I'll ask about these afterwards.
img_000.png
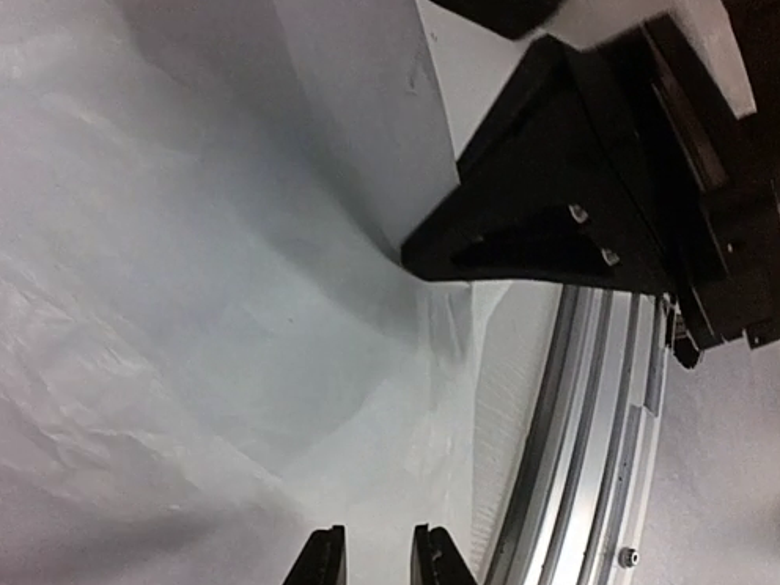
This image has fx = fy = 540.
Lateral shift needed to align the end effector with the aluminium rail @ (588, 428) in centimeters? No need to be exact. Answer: right 10
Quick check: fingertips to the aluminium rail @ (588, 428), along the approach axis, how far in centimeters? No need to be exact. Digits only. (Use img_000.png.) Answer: 13
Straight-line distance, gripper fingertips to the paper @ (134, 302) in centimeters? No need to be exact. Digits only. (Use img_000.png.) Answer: 10
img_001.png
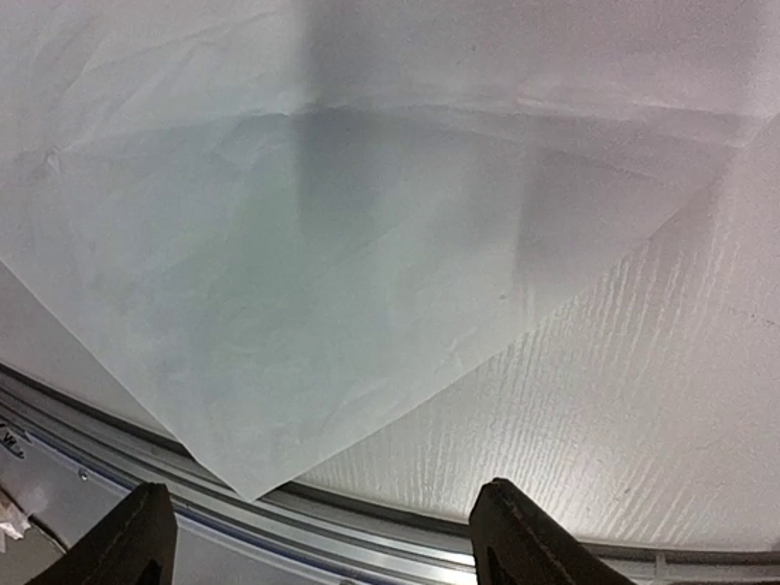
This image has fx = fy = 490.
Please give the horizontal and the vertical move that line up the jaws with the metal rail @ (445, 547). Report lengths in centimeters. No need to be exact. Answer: right 6, down 14
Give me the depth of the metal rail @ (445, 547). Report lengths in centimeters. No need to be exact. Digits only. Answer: 21
